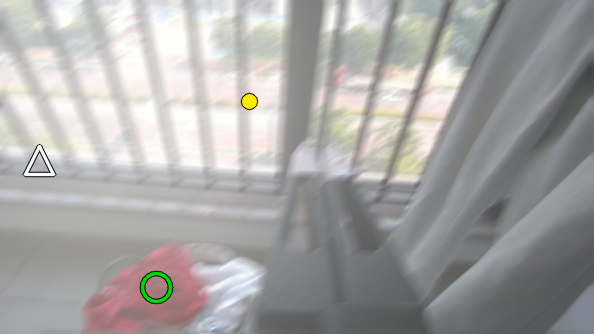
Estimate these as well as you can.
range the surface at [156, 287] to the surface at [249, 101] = 0.598 m
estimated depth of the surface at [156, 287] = 0.842 m
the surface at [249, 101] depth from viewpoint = 1.005 m
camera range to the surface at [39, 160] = 1.136 m
